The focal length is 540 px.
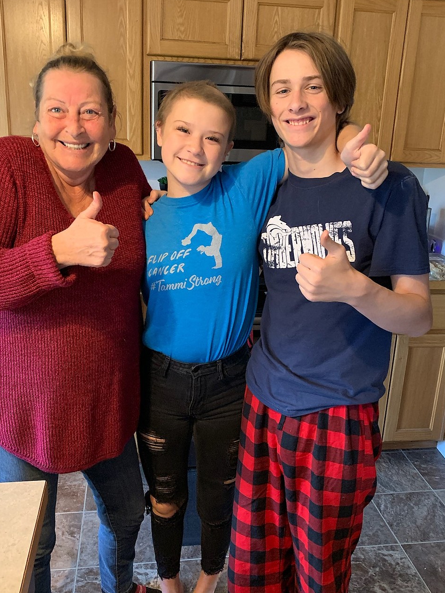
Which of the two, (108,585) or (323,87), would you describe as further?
(108,585)

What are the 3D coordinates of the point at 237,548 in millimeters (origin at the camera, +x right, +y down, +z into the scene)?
(36, 621, 1336)

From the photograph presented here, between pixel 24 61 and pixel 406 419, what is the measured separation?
2370 millimetres

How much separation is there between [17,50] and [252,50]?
1019 mm

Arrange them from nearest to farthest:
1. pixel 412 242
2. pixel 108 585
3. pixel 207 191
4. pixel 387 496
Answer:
pixel 412 242
pixel 207 191
pixel 108 585
pixel 387 496

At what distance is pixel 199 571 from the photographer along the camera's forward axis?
188 centimetres

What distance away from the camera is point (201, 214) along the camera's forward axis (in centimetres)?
124

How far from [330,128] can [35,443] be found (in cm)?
92

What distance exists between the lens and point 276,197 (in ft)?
4.16

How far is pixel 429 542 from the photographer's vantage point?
2.05 meters

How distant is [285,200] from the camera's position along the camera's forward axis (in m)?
1.22

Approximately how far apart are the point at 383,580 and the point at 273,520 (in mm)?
815

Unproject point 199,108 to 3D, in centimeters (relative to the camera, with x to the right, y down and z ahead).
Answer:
(-5, -42, 120)

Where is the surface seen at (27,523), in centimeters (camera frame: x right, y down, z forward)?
(-27, 32, 75)

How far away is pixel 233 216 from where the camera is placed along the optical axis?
49.1 inches

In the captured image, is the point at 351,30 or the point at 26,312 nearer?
the point at 26,312

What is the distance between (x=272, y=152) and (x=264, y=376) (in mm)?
538

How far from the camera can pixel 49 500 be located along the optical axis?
4.08 ft

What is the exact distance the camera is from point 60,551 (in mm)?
1938

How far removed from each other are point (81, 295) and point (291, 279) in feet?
1.49

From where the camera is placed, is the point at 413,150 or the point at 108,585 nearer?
the point at 108,585

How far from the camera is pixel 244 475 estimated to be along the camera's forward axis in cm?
131

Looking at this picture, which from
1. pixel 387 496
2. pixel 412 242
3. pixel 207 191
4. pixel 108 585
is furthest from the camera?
pixel 387 496
